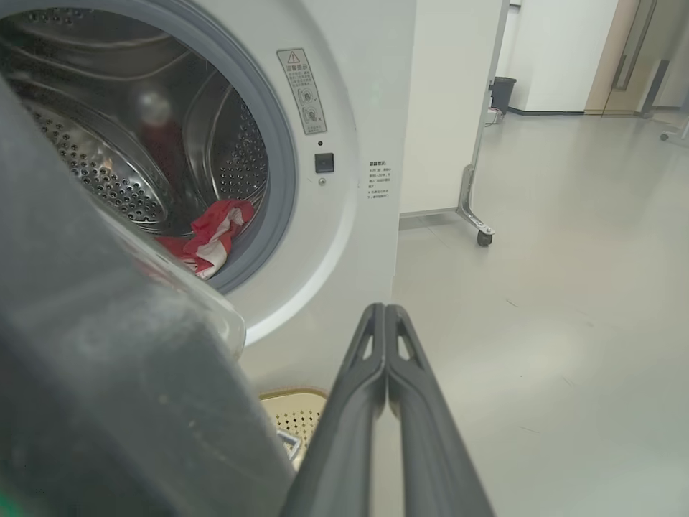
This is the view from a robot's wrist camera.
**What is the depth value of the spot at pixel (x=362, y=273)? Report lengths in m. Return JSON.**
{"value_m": 0.449}

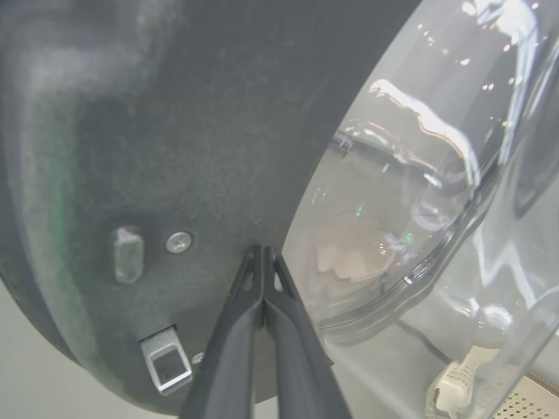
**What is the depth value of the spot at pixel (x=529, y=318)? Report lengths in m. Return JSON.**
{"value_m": 0.392}

